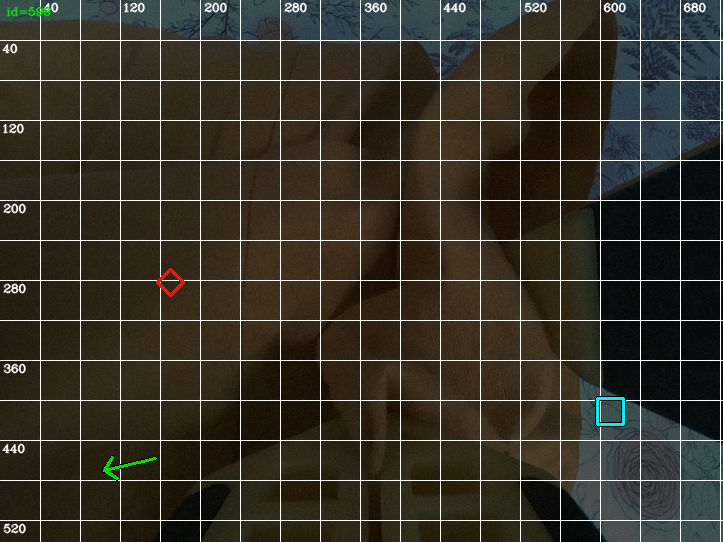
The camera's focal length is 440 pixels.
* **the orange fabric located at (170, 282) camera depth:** 8.8 cm
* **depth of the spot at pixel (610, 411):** 18.5 cm
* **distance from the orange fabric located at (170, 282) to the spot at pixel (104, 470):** 3.8 cm
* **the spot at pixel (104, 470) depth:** 8.4 cm
